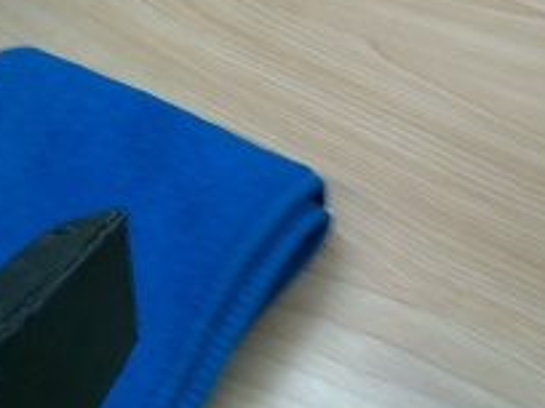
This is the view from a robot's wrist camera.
> the camera and the surface at (289, 342) more than 40 centimetres apart?
A) No B) Yes
A
> How far does the camera sit from the surface at (263, 398)?
A) 5 centimetres B) 11 centimetres C) 7 centimetres D) 16 centimetres
D
> farther from camera: the surface at (263, 20) than the surface at (68, 321)?
A) No B) Yes
B
> between the surface at (514, 353) and the surface at (105, 49) which is further from camera
A) the surface at (514, 353) B) the surface at (105, 49)
B
> Can you measure the surface at (263, 20) to the surface at (289, 342)?
A) 33 centimetres B) 16 centimetres
B
> In this picture, how far from the camera is the surface at (129, 140)?
A) 19 centimetres B) 39 centimetres
A
> Using depth, how far is the surface at (263, 398) from the surface at (514, 353)?
A) 4 centimetres B) 12 centimetres C) 2 centimetres D) 7 centimetres
D
